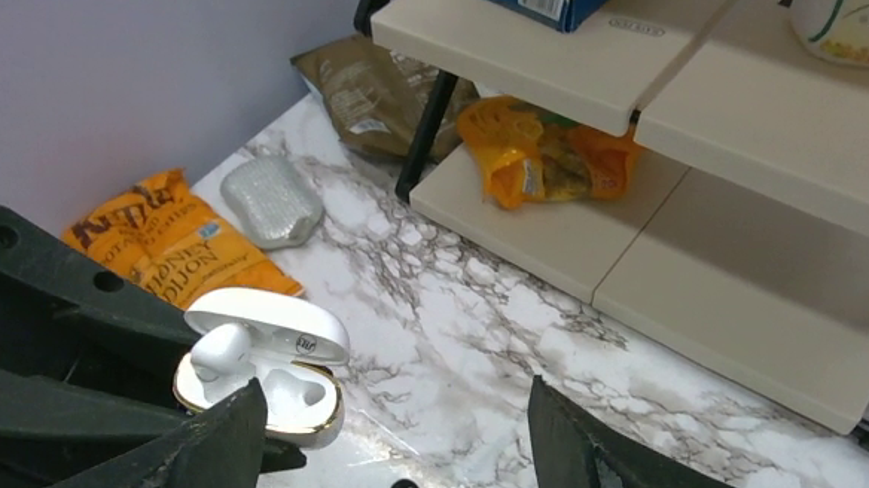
(1) How far are the tips of the gripper jaws from the white charging case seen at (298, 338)?
Solution: 4.5cm.
(2) Left of the end effector or right of it, where's the white earbud seen at (217, 356)?
Solution: Left.
(3) Give the along-axis distance from the fingertip plane to the white earbud seen at (217, 356).
Solution: 2.3cm.
